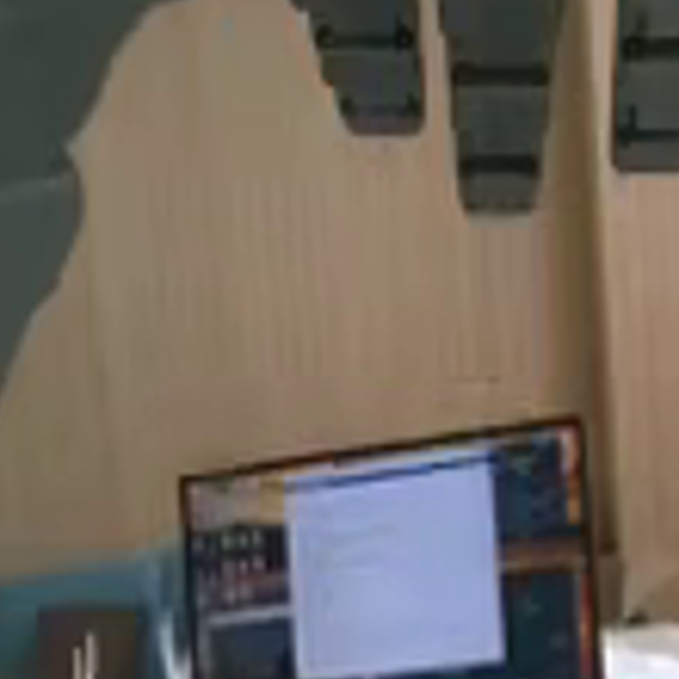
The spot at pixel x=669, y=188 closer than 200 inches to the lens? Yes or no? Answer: Yes
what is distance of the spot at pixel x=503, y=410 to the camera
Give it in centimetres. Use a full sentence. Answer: The spot at pixel x=503, y=410 appears at a camera distance of 272.8 centimetres.
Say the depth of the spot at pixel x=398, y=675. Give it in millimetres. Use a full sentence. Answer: Relative to the camera, the spot at pixel x=398, y=675 sits at a depth of 1062 millimetres.
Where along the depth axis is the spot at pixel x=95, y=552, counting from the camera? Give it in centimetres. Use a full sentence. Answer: The spot at pixel x=95, y=552 is at a depth of 282.2 centimetres.
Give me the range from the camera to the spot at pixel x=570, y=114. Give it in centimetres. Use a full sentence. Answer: The spot at pixel x=570, y=114 lies at roughly 273.8 centimetres from the camera.
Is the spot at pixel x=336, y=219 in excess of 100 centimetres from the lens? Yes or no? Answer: Yes
